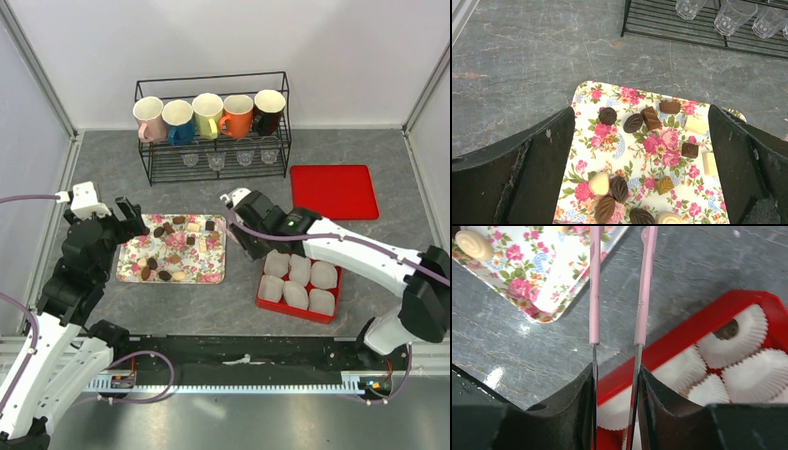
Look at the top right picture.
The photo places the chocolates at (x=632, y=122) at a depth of 39.9 centimetres.
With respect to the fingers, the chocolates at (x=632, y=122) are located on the left.
